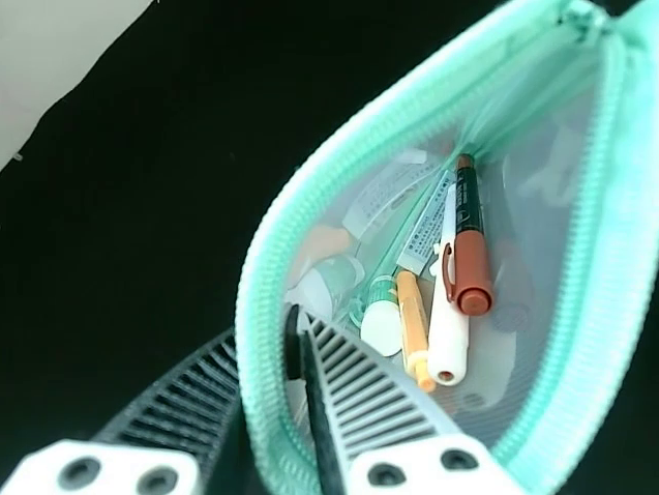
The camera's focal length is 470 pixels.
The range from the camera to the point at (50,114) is 0.319 meters.
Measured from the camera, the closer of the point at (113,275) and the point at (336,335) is the point at (336,335).
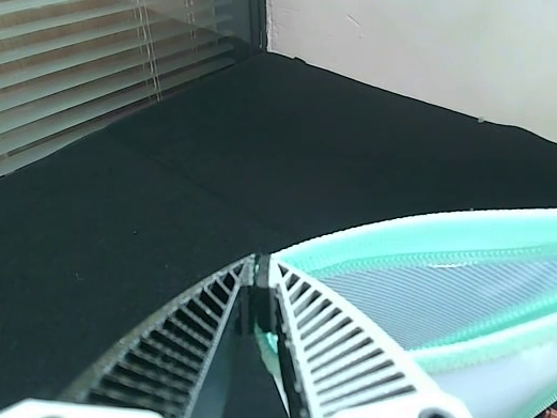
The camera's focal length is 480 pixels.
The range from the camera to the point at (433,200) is 0.500 meters.
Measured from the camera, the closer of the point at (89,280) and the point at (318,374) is the point at (318,374).
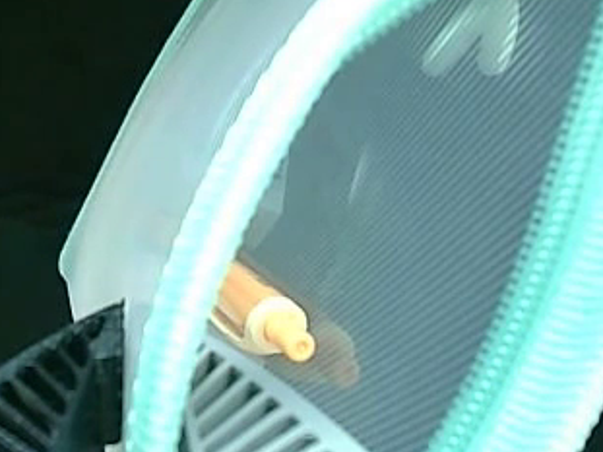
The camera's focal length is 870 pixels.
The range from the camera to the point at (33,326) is 0.291 meters.
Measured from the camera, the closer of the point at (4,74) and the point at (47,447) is the point at (47,447).
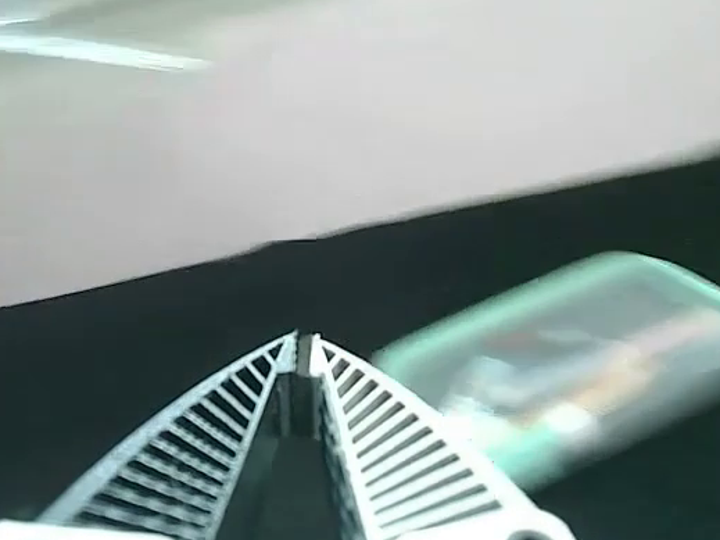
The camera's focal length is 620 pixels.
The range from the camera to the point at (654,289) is 0.430 meters.
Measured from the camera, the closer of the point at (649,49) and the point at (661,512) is the point at (661,512).
